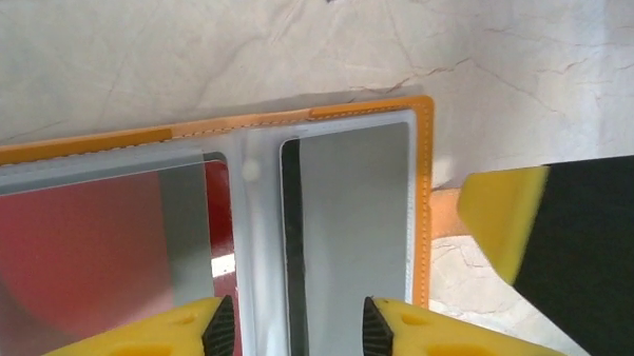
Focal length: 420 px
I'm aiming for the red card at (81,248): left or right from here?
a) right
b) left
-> b
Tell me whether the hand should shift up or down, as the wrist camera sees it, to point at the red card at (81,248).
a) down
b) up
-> b
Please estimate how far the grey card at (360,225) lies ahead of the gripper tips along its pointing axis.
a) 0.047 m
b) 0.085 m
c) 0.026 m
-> a
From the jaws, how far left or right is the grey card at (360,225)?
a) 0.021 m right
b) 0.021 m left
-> a
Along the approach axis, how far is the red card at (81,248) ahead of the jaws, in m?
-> 0.006 m
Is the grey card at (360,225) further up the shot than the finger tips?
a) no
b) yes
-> b
